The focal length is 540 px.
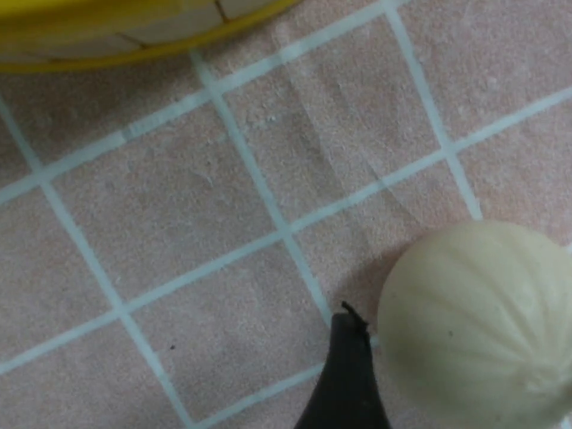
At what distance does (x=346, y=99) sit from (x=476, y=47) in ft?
0.111

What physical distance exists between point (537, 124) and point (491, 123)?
12 millimetres

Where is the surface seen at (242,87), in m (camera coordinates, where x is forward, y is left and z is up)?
(0.130, 0.010, 0.030)

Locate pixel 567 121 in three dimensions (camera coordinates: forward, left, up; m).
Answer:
(0.136, -0.071, 0.023)

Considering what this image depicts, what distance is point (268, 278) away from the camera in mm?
140

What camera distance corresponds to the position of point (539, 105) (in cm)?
13.5

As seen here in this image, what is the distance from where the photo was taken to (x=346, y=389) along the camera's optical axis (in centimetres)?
8.3

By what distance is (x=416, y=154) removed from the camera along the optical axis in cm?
13.5

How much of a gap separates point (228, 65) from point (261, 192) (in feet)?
0.103

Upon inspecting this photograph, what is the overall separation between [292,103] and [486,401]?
0.078 meters

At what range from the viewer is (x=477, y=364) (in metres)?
0.103

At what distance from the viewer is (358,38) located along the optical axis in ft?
0.424

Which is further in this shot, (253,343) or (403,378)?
(253,343)

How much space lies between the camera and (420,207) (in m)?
0.138

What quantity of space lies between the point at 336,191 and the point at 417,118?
0.027 meters

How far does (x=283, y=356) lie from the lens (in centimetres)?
14.4

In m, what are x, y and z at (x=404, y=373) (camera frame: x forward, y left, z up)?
(0.112, -0.025, -0.033)

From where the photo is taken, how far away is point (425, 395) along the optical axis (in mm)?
109

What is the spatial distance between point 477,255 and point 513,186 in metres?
0.037

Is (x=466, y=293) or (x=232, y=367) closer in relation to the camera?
(x=466, y=293)

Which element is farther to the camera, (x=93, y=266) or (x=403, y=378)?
(x=93, y=266)
